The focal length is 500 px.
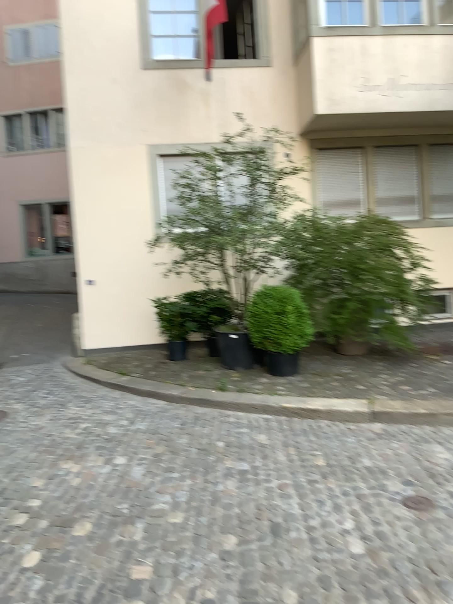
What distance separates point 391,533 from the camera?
2633mm

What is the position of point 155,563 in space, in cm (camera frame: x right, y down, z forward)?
(-35, 130, 248)

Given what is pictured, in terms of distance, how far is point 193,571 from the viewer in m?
2.41

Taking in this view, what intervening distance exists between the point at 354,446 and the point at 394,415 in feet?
2.87

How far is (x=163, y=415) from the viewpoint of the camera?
489 centimetres

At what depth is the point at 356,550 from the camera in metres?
2.50

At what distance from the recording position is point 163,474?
3516mm

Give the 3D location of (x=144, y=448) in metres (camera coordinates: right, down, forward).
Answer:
(-0.67, 1.18, 4.03)

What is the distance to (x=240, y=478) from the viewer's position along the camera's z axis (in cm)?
338

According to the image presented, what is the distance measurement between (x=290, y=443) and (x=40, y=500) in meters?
1.87

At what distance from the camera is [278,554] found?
250 centimetres

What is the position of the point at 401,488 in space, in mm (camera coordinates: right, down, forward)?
(1083, 1173, 3145)

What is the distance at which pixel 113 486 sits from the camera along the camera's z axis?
3.37 m

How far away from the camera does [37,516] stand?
119 inches
